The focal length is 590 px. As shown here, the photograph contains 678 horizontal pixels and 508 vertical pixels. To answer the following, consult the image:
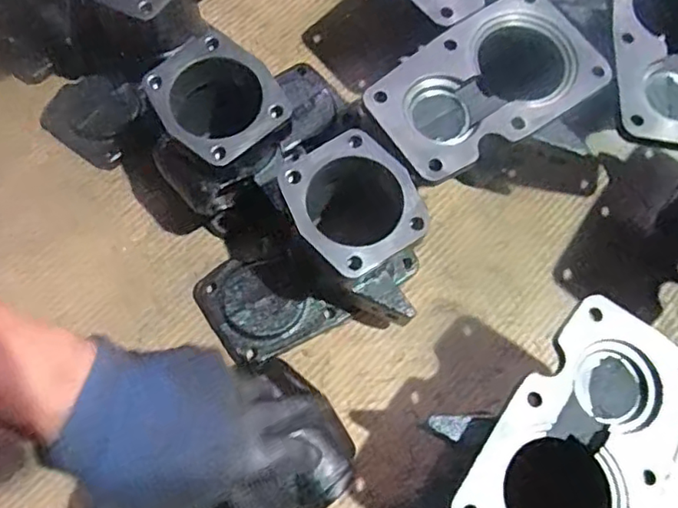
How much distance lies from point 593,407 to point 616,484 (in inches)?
2.03

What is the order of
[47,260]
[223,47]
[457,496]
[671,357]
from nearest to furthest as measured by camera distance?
1. [457,496]
2. [671,357]
3. [223,47]
4. [47,260]

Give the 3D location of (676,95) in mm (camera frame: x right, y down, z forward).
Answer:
(277, -131, 500)

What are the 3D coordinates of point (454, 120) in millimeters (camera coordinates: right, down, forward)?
(92, -107, 479)

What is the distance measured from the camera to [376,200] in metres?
0.534

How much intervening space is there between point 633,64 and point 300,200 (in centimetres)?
29.7

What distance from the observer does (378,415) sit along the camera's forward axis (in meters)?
0.517

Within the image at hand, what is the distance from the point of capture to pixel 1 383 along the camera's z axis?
0.279m

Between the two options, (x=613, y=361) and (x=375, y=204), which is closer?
(x=613, y=361)

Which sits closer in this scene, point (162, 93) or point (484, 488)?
point (484, 488)

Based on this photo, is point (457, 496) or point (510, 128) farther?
point (510, 128)

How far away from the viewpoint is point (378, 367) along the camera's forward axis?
53.0 centimetres

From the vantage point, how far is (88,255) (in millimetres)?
534

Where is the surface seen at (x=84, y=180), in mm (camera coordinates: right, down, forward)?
(-245, -70, 561)

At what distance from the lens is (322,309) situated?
52.7cm

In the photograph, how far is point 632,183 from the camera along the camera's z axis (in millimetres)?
602

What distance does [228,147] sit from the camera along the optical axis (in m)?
0.446

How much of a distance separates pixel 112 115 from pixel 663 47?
1.628ft

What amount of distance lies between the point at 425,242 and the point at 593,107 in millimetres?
228

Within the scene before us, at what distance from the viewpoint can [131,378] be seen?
316 mm

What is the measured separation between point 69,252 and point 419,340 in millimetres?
329

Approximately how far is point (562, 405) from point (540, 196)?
0.819ft

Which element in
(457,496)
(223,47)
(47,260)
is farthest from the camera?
(47,260)
